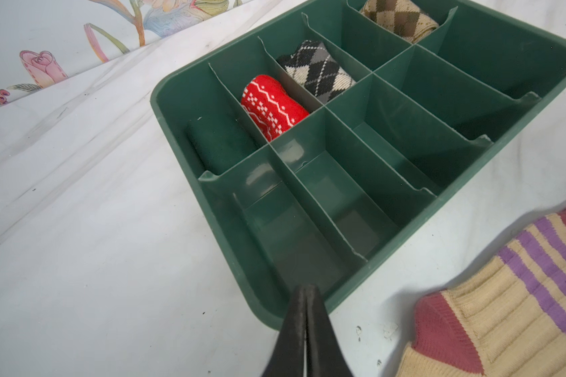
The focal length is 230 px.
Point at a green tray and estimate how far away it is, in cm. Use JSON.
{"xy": [162, 107], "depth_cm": 20.7}
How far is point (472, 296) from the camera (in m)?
0.174
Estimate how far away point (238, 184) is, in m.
0.199
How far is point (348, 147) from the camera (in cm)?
20.6
